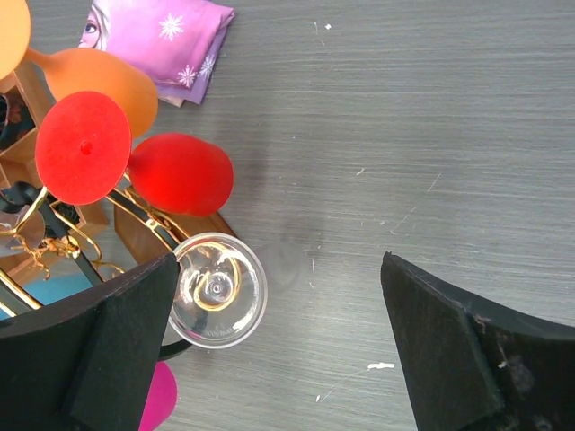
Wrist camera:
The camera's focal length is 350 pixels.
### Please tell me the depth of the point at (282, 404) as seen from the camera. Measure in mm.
Roughly 461 mm.

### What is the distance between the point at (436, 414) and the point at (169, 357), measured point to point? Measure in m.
I'd say 0.261 m.

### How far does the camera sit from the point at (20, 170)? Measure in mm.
561 mm or so.

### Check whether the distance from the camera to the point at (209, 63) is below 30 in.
Yes.

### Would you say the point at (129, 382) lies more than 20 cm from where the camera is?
No.

